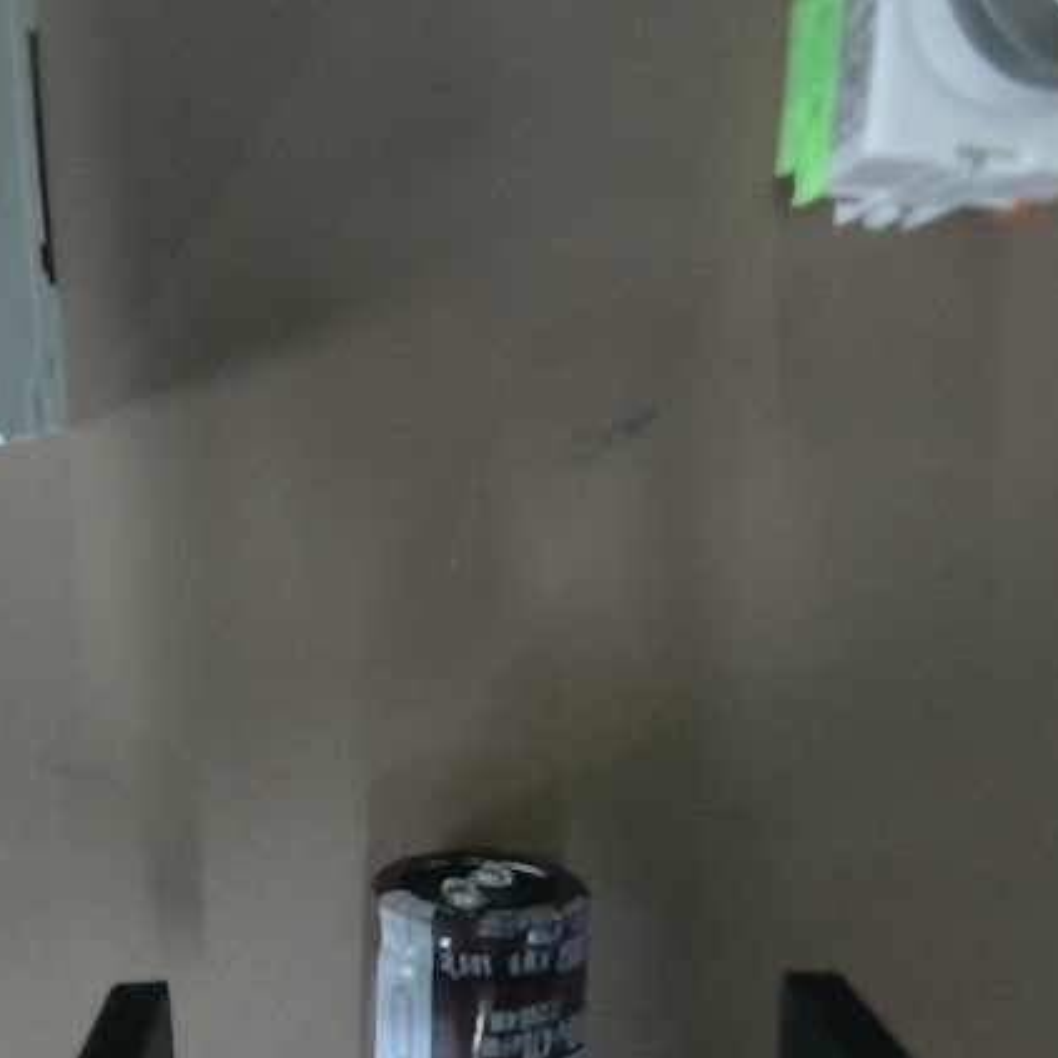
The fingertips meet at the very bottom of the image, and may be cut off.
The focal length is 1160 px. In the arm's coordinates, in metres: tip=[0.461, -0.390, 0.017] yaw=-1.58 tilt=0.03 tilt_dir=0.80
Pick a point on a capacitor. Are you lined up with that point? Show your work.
Capacitor: pixel (480, 931)
Spot straight below the gripper: (467, 1019)
Error right in the image ≈ 0.001 m
Error up in the image ≈ 0.017 m
Image right, in the arm's axes = (cos(yaw), sin(yaw)) = (cos(-1.58), sin(-1.58)) = (-0.009, -1.000)
Image up, in the arm's axes = (-sin(yaw), cos(yaw)) = (1.000, -0.009)
Move = error right × image right + error up × image up = 0.001 × (-0.009, -1.000) + 0.017 × (1.000, -0.009) = (0.017, -0.001) m
Target = tip + move = (0.461, -0.390) + (0.017, -0.001) = (0.478, -0.391) m
Distance to move = √(0.017² + (-0.001)²) = 0.017 m
Lined up (within 0.02 m)? 0.017 < 0.02, so yes
